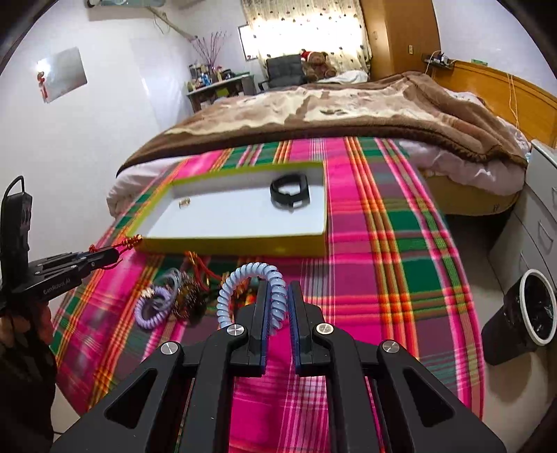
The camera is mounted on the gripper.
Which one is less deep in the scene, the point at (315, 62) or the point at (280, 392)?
The point at (280, 392)
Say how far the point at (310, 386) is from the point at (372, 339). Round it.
6 centimeters
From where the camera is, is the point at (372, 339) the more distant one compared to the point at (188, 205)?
No
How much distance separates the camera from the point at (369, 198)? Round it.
26 centimeters
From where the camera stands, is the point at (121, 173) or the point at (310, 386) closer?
The point at (310, 386)
